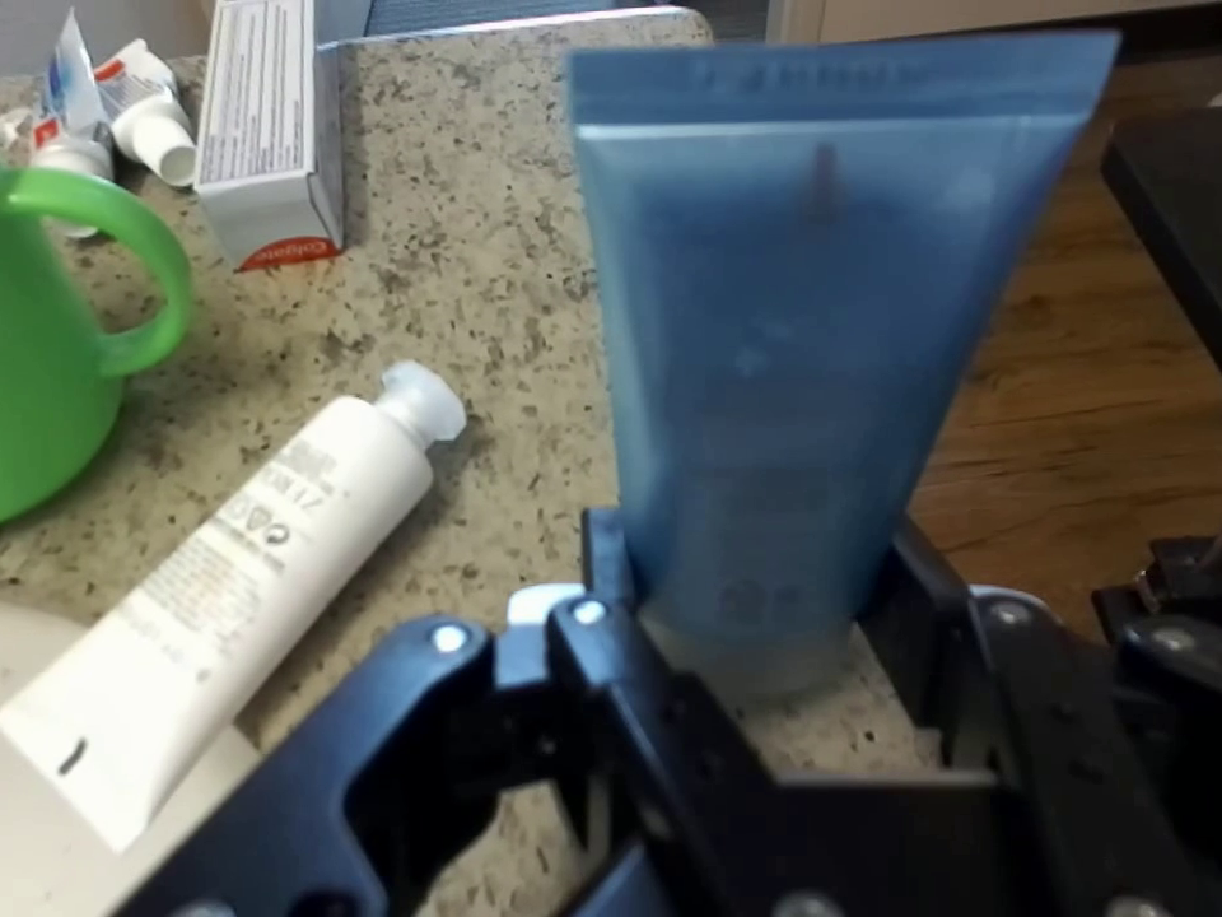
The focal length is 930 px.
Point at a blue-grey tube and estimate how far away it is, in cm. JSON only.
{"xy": [805, 293], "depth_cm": 10.6}
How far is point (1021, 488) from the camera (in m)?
1.290
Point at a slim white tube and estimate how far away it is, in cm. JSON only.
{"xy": [245, 587], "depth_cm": 18.7}
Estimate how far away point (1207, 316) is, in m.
0.322
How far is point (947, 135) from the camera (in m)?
0.092
